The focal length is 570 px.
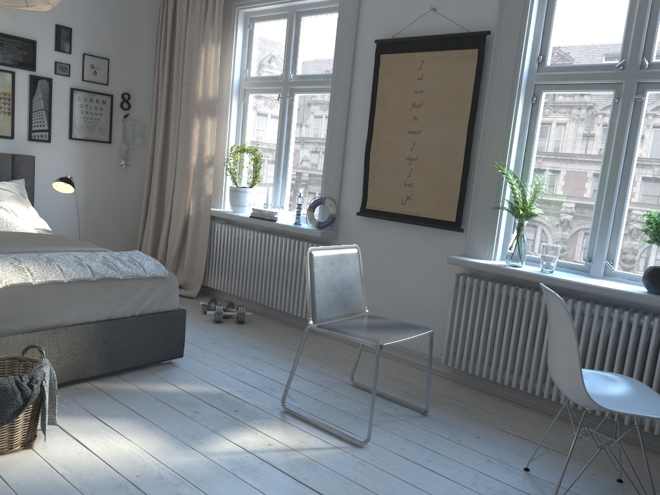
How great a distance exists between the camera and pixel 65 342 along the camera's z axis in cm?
270

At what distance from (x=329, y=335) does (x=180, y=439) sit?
5.88ft

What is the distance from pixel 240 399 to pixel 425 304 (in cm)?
135

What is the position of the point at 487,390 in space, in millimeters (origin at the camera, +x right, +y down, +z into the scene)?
(907, 765, 3290)

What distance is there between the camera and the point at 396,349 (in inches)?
147

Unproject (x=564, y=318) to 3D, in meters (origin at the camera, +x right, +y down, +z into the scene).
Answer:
(0.84, 0.22, 2.05)

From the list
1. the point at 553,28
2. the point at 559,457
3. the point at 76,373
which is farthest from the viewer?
the point at 553,28

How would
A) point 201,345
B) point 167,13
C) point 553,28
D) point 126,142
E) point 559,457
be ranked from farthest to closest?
point 126,142
point 167,13
point 201,345
point 553,28
point 559,457

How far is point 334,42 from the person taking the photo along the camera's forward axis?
4.11 m

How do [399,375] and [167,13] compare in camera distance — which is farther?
[167,13]

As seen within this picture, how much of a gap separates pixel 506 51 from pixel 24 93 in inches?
140

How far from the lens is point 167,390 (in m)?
2.86

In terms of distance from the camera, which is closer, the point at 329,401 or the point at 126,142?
the point at 329,401

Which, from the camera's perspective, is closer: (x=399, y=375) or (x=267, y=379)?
(x=267, y=379)

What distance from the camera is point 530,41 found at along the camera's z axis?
3.11 metres

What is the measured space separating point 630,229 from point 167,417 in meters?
2.46

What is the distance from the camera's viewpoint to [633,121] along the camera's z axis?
287 cm

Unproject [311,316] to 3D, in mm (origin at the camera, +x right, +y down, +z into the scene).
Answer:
(-87, 279, 2709)

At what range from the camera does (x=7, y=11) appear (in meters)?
4.22

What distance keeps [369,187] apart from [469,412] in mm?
1574

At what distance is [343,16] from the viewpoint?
3857mm

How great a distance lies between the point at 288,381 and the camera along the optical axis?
2.75 metres

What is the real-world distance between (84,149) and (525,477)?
4.22 meters
